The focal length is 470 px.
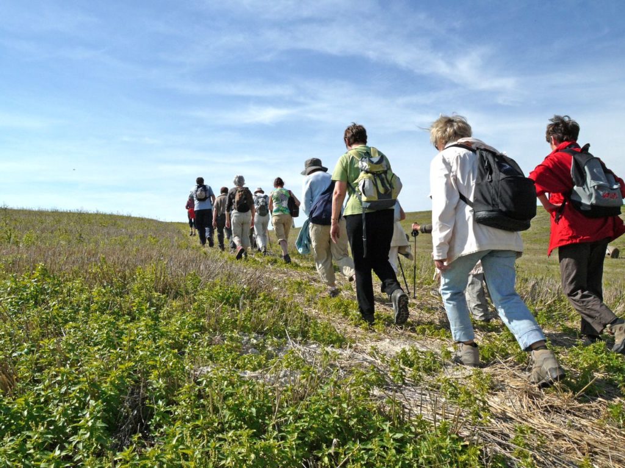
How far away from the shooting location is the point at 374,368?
3.61m

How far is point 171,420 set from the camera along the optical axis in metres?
3.02

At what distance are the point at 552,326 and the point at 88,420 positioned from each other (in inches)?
211

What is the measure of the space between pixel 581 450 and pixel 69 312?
4.68 meters

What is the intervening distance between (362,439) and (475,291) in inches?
145

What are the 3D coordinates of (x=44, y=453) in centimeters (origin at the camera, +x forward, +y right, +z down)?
(261, -148, 122)

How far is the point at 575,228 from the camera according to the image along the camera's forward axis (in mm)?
4777

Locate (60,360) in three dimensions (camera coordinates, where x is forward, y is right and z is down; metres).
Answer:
(3.61, -1.93, 0.97)

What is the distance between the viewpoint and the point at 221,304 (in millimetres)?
5188

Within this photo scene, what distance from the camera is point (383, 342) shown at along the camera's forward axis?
16.4ft

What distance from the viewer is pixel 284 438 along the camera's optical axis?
2842 mm

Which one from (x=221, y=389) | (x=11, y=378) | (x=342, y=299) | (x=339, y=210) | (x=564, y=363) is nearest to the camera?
(x=221, y=389)

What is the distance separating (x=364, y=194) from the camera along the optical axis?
17.0ft

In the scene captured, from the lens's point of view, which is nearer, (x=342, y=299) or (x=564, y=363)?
(x=564, y=363)

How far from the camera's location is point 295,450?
2.59m

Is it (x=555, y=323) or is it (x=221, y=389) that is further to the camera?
(x=555, y=323)

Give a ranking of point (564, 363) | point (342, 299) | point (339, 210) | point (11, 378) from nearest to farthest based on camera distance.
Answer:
point (11, 378)
point (564, 363)
point (339, 210)
point (342, 299)

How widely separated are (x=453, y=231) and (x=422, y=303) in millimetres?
3045

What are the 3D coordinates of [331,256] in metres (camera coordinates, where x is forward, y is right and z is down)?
(7.26, 0.30, 0.34)

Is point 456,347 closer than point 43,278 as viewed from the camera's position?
Yes

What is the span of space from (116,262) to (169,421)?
4.46 meters

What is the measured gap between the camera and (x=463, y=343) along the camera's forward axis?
4.23 m

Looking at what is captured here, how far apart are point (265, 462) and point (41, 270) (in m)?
4.73
